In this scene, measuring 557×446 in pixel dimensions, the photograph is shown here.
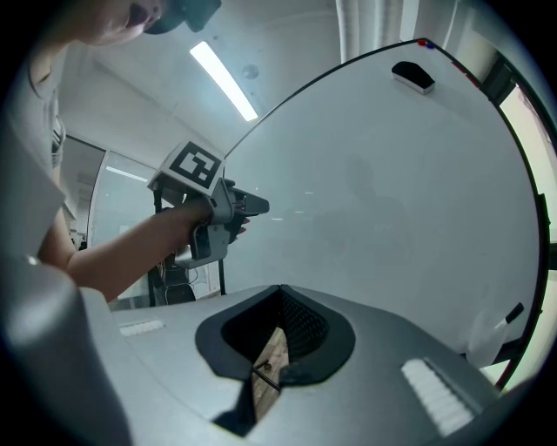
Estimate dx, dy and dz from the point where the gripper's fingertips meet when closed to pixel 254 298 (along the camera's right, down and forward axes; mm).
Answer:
(-10, -1, -26)

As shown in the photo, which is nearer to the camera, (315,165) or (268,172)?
(315,165)

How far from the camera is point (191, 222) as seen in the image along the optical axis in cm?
14.8

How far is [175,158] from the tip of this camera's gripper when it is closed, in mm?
162

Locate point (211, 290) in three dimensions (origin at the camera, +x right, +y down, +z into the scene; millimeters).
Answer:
(-1412, 1440, 2369)

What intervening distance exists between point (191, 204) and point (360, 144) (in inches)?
14.38

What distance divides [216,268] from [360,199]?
299.2cm

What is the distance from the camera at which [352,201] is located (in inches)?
10.85

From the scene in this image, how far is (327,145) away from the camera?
32.1 centimetres

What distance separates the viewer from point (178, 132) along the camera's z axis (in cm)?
185.3

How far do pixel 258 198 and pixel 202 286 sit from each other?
274.9 cm

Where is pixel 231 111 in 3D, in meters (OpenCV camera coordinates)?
(-0.809, -1.857, 1.761)

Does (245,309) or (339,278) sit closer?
(245,309)

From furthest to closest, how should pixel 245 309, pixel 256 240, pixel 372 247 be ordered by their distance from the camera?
pixel 256 240, pixel 372 247, pixel 245 309

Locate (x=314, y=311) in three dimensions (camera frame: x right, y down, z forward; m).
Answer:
(0.020, 0.052, 0.065)

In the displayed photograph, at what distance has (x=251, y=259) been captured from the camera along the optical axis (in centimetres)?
51.2

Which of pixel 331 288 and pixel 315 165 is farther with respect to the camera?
pixel 315 165

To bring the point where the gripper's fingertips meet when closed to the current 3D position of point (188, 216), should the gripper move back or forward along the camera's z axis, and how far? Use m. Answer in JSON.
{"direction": "forward", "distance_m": 0.040}

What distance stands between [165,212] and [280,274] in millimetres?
357

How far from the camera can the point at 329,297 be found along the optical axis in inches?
3.17

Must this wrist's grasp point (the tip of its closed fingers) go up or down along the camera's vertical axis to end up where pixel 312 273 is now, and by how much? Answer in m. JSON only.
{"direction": "down", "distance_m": 0.087}

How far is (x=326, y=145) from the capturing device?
322 mm

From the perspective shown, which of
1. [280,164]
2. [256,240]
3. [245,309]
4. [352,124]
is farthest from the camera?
[256,240]

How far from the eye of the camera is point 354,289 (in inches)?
10.00

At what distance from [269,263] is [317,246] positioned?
0.636 ft

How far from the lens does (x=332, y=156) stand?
311 mm

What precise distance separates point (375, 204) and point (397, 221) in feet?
0.187
